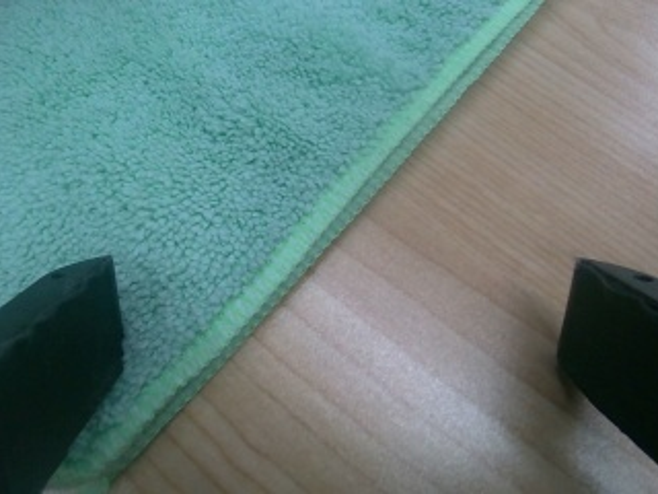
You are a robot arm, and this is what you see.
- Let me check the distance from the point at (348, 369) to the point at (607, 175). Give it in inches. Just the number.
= 3.3
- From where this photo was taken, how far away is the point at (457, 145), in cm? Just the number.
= 12.1
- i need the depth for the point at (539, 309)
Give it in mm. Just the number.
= 103
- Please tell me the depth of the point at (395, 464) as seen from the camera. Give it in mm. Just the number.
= 88
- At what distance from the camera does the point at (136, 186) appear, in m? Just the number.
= 0.091
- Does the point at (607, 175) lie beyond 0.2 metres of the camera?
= No
